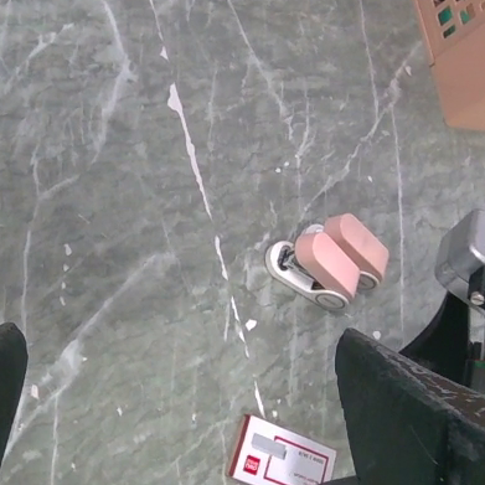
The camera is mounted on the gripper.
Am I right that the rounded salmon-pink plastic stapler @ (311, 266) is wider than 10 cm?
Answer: No.
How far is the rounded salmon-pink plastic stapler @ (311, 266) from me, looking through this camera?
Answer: 34.7 cm.
